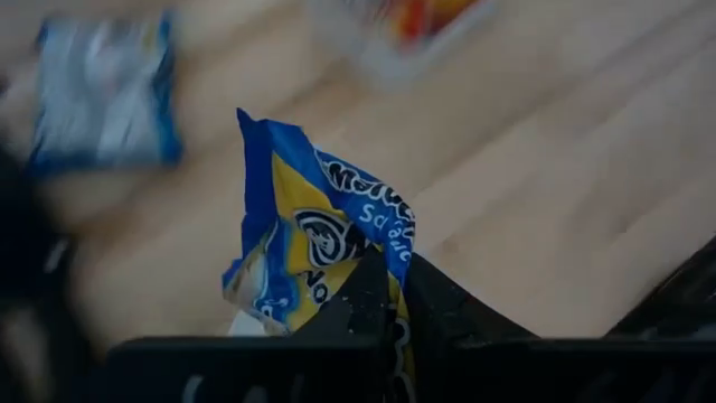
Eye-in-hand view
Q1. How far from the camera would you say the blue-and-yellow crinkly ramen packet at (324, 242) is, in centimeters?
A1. Roughly 11.0cm

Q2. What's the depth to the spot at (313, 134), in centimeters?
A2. Roughly 32.7cm

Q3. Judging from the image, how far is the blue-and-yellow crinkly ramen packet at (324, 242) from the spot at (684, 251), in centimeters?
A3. Roughly 40.8cm

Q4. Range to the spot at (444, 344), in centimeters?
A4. Roughly 6.2cm

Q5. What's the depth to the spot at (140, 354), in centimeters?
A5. Roughly 3.4cm

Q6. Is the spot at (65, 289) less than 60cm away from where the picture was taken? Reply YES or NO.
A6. YES

